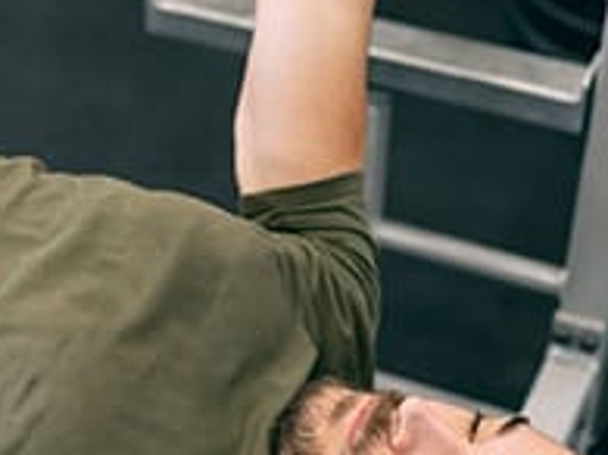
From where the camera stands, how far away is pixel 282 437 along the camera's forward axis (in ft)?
5.24

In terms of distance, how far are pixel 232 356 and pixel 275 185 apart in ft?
0.78

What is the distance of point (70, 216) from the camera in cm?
168

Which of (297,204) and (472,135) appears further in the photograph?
(472,135)

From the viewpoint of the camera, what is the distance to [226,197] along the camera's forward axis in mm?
2803

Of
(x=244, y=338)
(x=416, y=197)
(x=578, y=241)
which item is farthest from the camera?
(x=416, y=197)

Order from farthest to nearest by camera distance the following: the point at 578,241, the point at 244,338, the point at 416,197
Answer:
the point at 416,197 > the point at 578,241 > the point at 244,338

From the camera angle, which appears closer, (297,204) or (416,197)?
(297,204)

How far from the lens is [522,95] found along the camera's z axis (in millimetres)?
1961

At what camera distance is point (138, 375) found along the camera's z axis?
155cm

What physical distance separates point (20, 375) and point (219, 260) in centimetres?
24

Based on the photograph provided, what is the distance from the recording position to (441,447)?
1557 mm

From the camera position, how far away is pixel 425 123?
3.02m

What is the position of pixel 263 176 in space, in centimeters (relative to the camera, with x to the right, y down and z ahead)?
(-4, -5, 178)

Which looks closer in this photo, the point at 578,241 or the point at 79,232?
the point at 79,232

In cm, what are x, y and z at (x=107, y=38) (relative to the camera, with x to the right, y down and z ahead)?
(-37, -36, 318)

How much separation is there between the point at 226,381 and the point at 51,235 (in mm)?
237

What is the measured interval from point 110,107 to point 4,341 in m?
1.51

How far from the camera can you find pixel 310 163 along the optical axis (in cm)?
176

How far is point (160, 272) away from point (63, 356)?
141 millimetres

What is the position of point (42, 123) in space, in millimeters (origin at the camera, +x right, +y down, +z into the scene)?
(-462, -185, 2974)

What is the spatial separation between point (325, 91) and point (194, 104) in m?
1.29

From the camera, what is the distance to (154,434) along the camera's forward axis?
1.52 m
